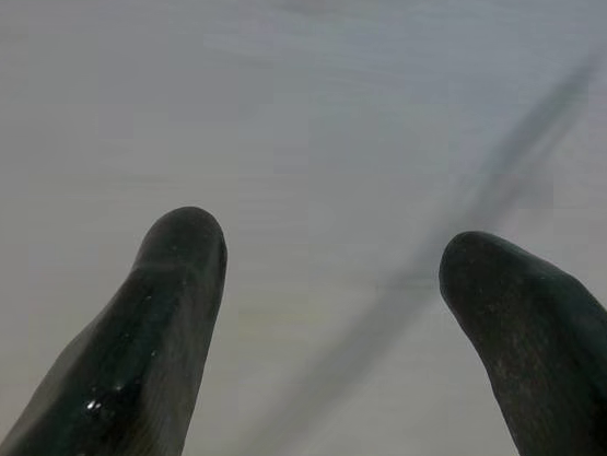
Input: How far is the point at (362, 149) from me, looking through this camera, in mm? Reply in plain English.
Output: About 216 millimeters.
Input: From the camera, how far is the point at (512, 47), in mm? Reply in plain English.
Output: I'd say 198 millimeters.
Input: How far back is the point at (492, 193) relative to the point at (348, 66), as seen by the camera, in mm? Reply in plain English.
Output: Around 48 millimeters deeper.
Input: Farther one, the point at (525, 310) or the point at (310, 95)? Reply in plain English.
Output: The point at (310, 95).
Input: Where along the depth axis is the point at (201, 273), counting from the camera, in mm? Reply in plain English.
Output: Depth: 79 millimeters.
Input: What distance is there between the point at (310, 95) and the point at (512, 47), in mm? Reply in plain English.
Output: The distance is about 95 millimeters.
